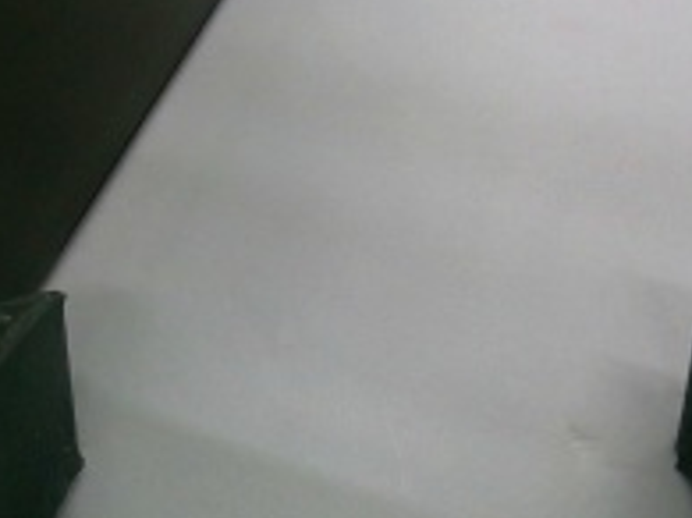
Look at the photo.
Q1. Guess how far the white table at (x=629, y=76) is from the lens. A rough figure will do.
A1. 18 cm

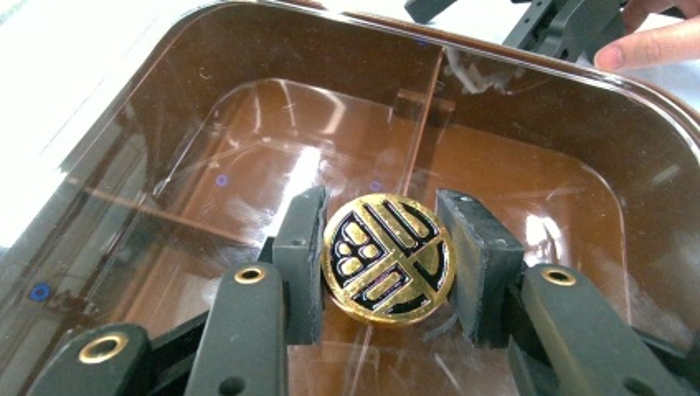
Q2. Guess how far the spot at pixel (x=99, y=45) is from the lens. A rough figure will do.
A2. 25 cm

